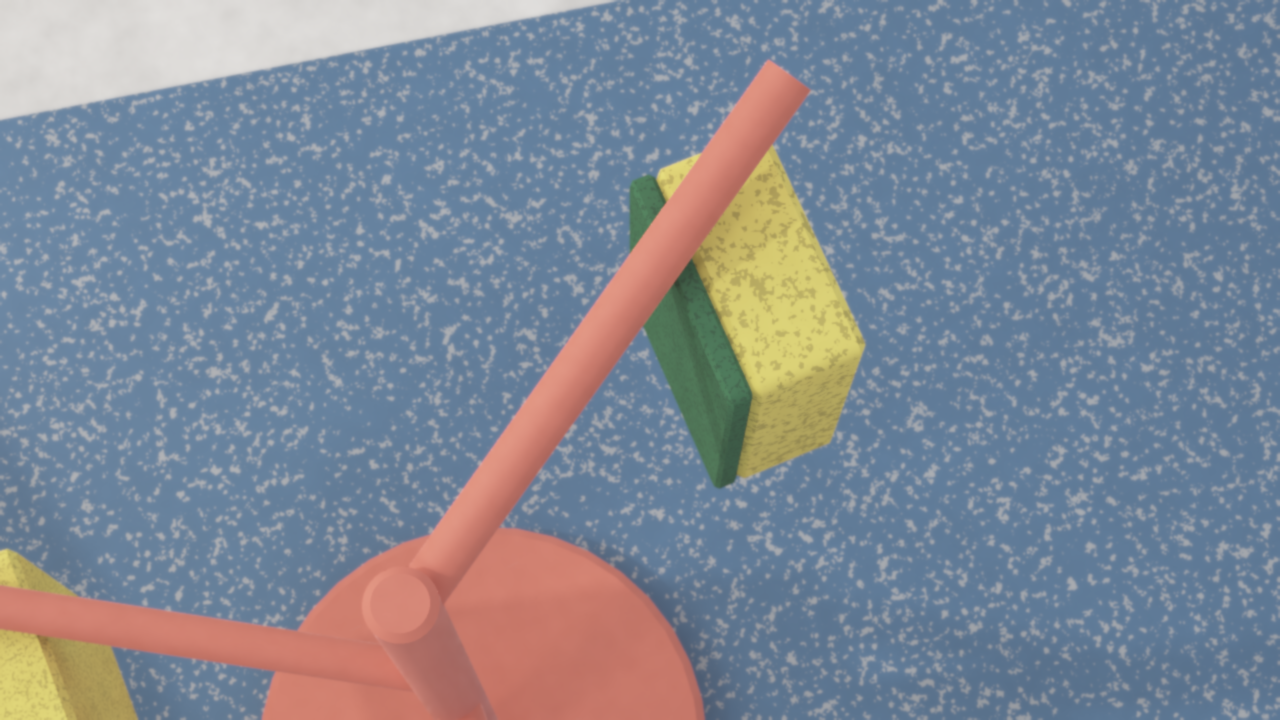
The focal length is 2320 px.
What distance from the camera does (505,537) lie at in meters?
0.820

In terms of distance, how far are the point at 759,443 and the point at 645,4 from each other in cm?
36.5

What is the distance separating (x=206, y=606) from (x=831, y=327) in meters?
0.381

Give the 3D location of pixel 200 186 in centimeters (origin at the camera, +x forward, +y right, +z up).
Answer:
(87.0, -16.5, 6.5)

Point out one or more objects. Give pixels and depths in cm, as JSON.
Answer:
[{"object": "sponge", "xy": [751, 327], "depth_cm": 51.6}]

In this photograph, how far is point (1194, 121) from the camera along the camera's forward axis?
0.878 metres

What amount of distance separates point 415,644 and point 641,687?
29.8 cm

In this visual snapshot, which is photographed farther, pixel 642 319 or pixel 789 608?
pixel 789 608

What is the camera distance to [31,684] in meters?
0.612

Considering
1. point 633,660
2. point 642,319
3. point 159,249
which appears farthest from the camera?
point 159,249

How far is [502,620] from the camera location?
0.813 m

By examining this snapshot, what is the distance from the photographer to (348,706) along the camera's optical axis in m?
0.804

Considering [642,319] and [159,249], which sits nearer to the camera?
[642,319]

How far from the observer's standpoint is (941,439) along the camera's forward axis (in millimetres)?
845

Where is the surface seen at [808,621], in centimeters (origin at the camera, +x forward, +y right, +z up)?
(82.7, 6.0, -9.3)

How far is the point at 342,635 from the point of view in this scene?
811 mm

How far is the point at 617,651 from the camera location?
0.810 metres

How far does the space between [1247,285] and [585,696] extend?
0.289 metres
